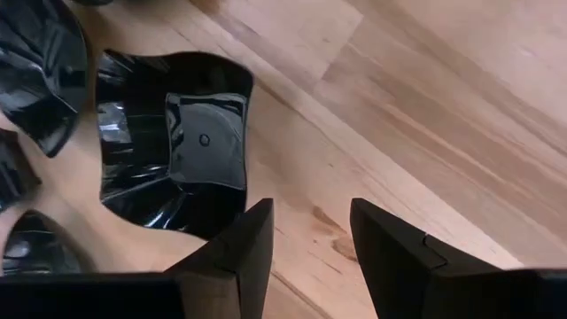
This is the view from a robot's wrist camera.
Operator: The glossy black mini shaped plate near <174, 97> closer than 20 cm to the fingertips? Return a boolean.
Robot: True
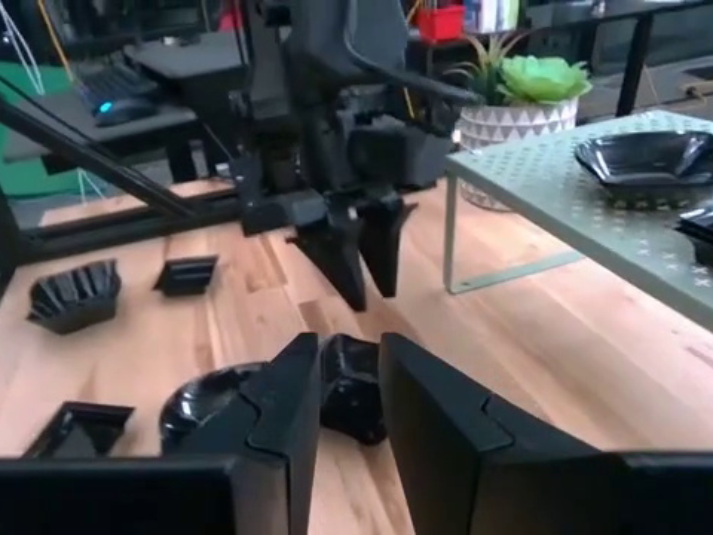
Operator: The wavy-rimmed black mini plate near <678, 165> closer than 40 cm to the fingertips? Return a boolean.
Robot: True
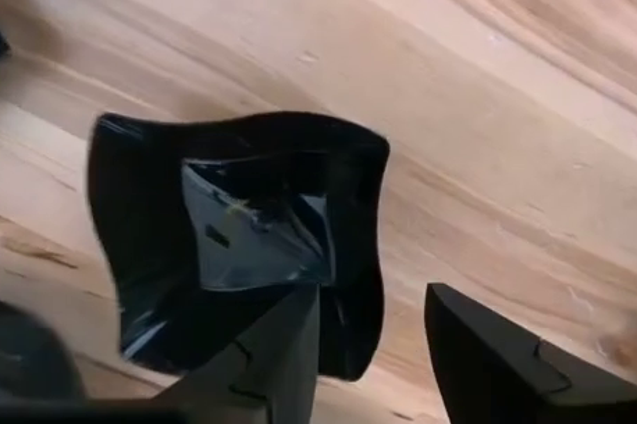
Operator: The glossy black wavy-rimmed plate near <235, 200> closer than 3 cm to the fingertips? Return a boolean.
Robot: False
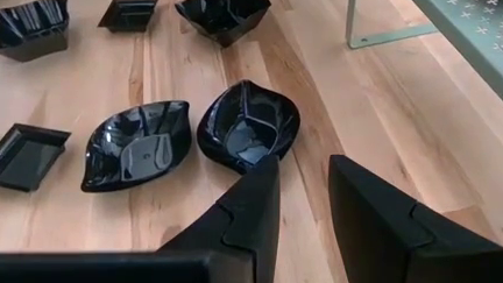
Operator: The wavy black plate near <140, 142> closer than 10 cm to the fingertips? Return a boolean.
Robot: False
